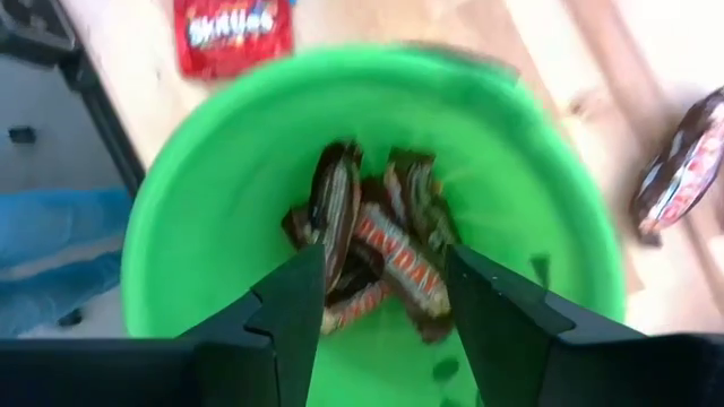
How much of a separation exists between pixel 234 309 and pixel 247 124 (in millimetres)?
83

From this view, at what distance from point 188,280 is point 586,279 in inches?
5.82

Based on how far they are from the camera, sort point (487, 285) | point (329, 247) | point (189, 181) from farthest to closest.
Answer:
point (329, 247) > point (189, 181) > point (487, 285)

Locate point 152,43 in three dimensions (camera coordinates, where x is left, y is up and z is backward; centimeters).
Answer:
(15.0, 11.3, -26.2)

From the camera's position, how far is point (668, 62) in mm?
221

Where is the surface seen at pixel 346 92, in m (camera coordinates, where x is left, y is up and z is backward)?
(0.005, 0.038, -0.128)

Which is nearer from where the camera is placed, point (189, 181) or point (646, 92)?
point (189, 181)

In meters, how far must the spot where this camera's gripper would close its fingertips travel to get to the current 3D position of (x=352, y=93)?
0.062

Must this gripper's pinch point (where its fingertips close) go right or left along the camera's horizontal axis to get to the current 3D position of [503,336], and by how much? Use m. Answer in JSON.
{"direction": "right", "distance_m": 0.019}

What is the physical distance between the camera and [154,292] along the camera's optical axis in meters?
0.135

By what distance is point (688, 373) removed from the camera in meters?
0.039

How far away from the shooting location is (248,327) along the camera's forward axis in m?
0.060

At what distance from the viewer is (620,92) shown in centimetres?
22.6

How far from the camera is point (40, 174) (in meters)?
1.217

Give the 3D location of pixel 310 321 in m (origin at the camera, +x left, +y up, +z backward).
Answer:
(0.011, -0.027, -0.083)

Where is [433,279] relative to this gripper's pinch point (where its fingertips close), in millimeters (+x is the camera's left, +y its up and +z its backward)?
(-29, -24, -90)

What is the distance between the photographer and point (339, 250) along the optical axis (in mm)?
199

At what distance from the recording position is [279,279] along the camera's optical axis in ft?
0.258

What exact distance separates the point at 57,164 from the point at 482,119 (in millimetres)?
1515

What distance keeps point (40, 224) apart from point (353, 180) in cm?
80.8

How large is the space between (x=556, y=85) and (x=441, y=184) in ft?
0.327

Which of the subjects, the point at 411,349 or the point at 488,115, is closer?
the point at 488,115

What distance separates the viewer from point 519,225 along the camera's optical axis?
0.152 meters

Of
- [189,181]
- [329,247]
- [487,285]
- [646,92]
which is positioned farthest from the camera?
[646,92]

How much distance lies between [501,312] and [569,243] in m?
0.060

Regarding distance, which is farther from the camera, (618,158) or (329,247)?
(618,158)

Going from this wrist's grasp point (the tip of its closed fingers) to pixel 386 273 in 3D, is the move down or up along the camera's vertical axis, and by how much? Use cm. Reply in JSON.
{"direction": "down", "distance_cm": 2.1}
